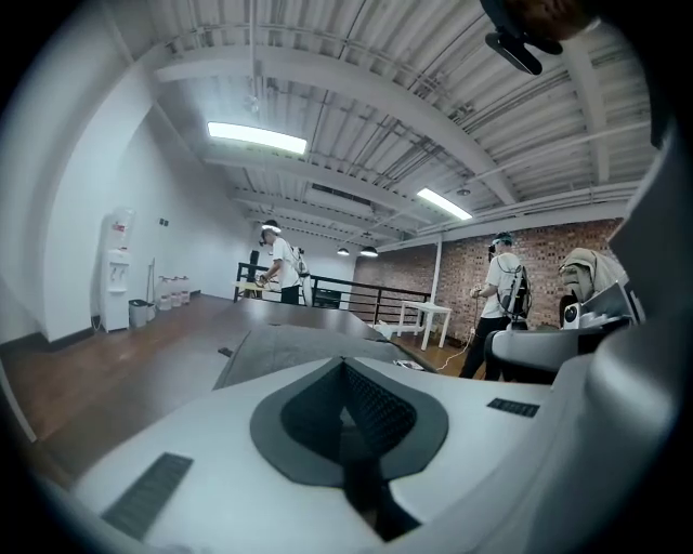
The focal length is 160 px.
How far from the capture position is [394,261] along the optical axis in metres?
6.069

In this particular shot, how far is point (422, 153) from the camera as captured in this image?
2107 mm

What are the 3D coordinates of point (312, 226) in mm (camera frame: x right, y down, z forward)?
(-1136, -1785, 6122)

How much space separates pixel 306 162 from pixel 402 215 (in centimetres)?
303.9

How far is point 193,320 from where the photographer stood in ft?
6.739

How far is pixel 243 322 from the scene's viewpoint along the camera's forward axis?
26.24 inches

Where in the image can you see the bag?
[280, 353]

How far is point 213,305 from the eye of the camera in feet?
10.413

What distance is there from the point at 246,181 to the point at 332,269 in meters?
4.183

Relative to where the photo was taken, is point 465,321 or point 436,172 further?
point 465,321

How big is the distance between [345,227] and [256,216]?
3.495m

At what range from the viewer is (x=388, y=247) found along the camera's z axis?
6125 millimetres

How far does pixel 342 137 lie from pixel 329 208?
2921mm

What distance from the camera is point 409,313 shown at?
470.3 cm

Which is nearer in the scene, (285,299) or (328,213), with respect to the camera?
(285,299)

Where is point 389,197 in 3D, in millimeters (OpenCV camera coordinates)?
(1088, -1728, 3460)

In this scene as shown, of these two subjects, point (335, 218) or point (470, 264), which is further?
point (335, 218)

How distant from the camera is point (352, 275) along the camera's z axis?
21.066 ft
